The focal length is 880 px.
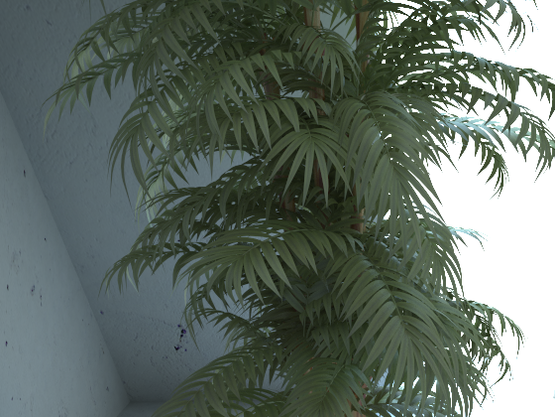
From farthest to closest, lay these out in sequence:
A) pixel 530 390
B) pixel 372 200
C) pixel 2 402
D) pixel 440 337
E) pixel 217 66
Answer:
pixel 530 390
pixel 2 402
pixel 217 66
pixel 440 337
pixel 372 200

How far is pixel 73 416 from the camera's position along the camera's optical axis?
3.19 m

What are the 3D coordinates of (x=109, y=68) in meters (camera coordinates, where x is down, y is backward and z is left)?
(-0.26, -1.65, 0.31)

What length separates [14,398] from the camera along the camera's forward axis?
2.73m

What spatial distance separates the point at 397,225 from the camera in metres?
1.43

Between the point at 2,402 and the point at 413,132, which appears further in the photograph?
the point at 2,402

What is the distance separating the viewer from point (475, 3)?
1.45m

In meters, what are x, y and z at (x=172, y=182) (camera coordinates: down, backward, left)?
(-0.06, -1.89, 0.22)

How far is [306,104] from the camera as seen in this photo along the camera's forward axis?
4.47 feet

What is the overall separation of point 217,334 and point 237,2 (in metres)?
2.06

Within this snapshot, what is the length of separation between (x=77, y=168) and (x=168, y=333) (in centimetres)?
86

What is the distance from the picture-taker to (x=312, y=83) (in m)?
1.57

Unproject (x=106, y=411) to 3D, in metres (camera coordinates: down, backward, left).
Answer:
(0.80, -3.52, 0.67)

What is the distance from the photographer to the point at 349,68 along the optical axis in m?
1.74

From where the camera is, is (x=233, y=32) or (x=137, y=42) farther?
(x=137, y=42)

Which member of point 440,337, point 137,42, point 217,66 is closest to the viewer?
point 440,337

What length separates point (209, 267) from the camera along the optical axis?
1304mm

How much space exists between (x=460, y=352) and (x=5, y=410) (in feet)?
5.82

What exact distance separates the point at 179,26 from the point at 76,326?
2.04m

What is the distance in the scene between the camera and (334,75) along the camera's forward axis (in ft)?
4.64

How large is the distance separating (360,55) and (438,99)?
21 centimetres

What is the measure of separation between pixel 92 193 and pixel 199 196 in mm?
1428

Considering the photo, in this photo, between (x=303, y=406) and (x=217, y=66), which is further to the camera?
(x=217, y=66)
